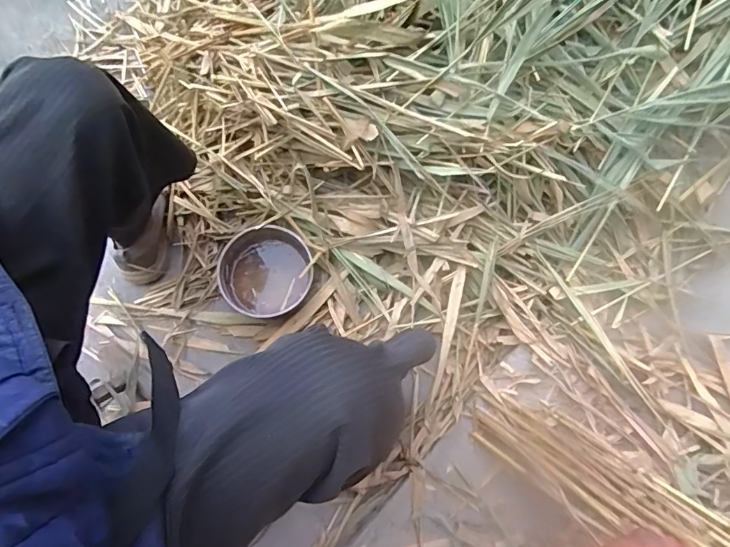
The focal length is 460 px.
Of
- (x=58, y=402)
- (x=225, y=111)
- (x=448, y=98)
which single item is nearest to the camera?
(x=58, y=402)

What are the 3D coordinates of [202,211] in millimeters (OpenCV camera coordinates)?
(-304, -117, 864)

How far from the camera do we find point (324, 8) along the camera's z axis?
2.398 feet

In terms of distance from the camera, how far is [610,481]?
620 mm

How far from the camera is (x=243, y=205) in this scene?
839mm

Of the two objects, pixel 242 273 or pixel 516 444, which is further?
pixel 242 273

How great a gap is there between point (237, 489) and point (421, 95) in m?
0.58

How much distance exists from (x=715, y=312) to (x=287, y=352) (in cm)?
79.5

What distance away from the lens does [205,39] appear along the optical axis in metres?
0.77

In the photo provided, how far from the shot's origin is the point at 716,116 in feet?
2.48

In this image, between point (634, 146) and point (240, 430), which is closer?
point (240, 430)

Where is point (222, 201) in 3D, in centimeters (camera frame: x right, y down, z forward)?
(-26.0, -13.2, 84.8)

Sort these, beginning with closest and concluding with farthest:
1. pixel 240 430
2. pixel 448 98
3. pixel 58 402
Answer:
1. pixel 58 402
2. pixel 240 430
3. pixel 448 98

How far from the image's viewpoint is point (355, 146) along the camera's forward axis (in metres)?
0.74

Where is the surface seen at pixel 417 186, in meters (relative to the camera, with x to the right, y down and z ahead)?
(0.088, -0.146, 0.776)

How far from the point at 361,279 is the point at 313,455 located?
1.678ft

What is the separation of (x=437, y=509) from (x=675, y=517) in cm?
32.5

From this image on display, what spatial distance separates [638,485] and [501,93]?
56.4 cm

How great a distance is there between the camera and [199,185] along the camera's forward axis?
857 millimetres

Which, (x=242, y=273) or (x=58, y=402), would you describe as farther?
(x=242, y=273)

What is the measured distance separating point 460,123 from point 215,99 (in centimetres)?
40.9

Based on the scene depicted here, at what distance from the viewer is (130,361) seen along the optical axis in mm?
803

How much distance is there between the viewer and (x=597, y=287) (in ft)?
2.54
